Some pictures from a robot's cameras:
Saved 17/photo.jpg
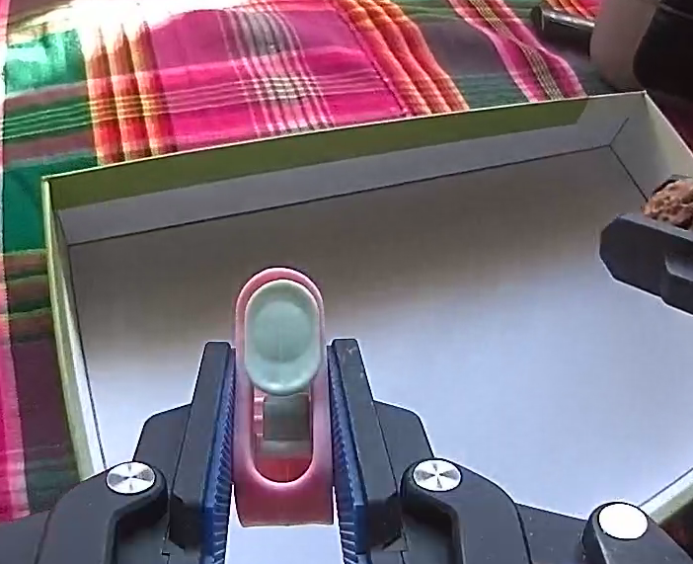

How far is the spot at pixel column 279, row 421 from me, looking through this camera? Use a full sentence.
The distance between the lens and the spot at pixel column 279, row 421 is 10.4cm.
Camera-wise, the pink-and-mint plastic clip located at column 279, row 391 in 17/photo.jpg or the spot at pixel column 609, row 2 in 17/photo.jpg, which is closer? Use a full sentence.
The pink-and-mint plastic clip located at column 279, row 391 in 17/photo.jpg and the spot at pixel column 609, row 2 in 17/photo.jpg differ in depth, and the closer of them is the pink-and-mint plastic clip located at column 279, row 391 in 17/photo.jpg.
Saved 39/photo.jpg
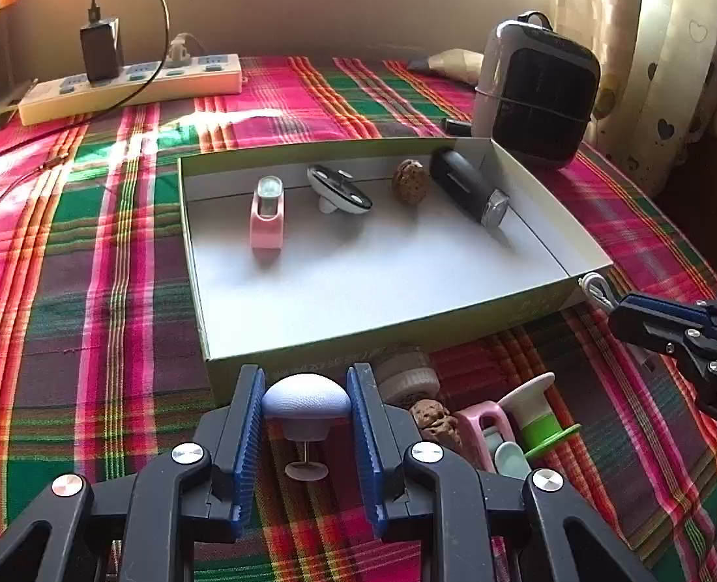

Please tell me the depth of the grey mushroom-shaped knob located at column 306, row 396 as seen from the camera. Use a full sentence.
The camera is separated from the grey mushroom-shaped knob located at column 306, row 396 by 10.6cm.
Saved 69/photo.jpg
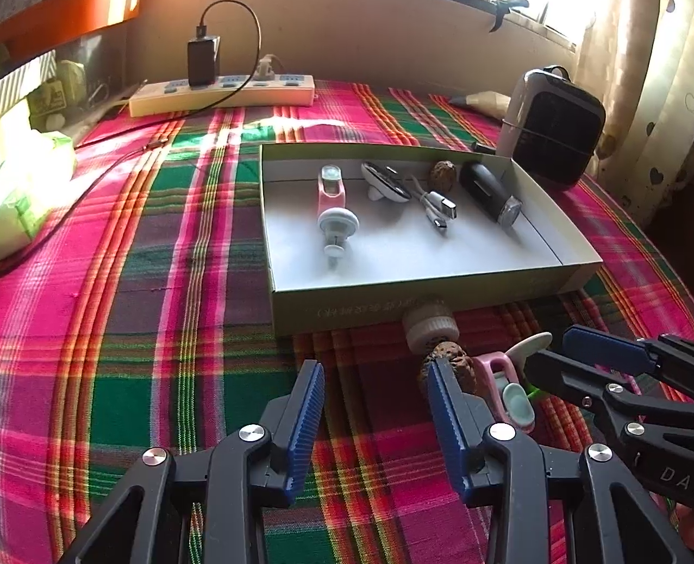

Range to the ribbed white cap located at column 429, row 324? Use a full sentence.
The camera is separated from the ribbed white cap located at column 429, row 324 by 15.6cm.
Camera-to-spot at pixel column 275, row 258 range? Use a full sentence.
The z-distance from the camera to the spot at pixel column 275, row 258 is 20.0cm.
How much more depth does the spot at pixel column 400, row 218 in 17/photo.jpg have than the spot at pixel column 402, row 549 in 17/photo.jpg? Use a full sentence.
The range offset of the spot at pixel column 400, row 218 in 17/photo.jpg beyond the spot at pixel column 402, row 549 in 17/photo.jpg is 14.1cm.
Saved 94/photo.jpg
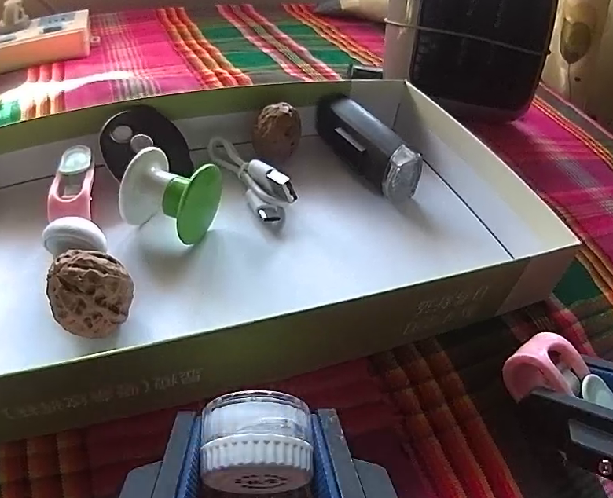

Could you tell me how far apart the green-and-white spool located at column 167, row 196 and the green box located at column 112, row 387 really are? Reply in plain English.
Straight-line distance, the green-and-white spool located at column 167, row 196 to the green box located at column 112, row 387: 8.5cm.
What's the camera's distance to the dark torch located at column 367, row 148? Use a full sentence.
The distance from the camera to the dark torch located at column 367, row 148 is 22.9cm.
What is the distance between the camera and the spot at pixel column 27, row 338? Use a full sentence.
In this image, the depth of the spot at pixel column 27, row 338 is roughly 14.8cm.
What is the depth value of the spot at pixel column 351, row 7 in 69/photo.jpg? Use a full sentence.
The distance between the camera and the spot at pixel column 351, row 7 in 69/photo.jpg comes out to 43.5cm.
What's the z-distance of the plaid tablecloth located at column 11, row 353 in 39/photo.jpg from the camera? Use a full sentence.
The plaid tablecloth located at column 11, row 353 in 39/photo.jpg lies at roughly 14.5cm from the camera.
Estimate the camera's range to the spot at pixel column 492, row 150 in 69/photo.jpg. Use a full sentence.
The distance between the lens and the spot at pixel column 492, row 150 in 69/photo.jpg is 36.0cm.
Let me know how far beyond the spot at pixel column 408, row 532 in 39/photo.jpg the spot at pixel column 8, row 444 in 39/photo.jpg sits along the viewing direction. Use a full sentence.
The spot at pixel column 8, row 444 in 39/photo.jpg sits deeper in the scene than the spot at pixel column 408, row 532 in 39/photo.jpg, by 4.9cm.
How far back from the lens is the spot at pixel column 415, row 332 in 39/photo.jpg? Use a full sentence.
Relative to the camera, the spot at pixel column 415, row 332 in 39/photo.jpg sits at a depth of 16.6cm.
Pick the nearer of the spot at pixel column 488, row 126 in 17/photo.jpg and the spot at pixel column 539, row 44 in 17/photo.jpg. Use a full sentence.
Between the spot at pixel column 488, row 126 in 17/photo.jpg and the spot at pixel column 539, row 44 in 17/photo.jpg, the lens is nearest to the spot at pixel column 488, row 126 in 17/photo.jpg.
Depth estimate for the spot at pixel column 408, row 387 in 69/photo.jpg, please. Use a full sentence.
The z-distance from the camera to the spot at pixel column 408, row 387 in 69/photo.jpg is 15.9cm.
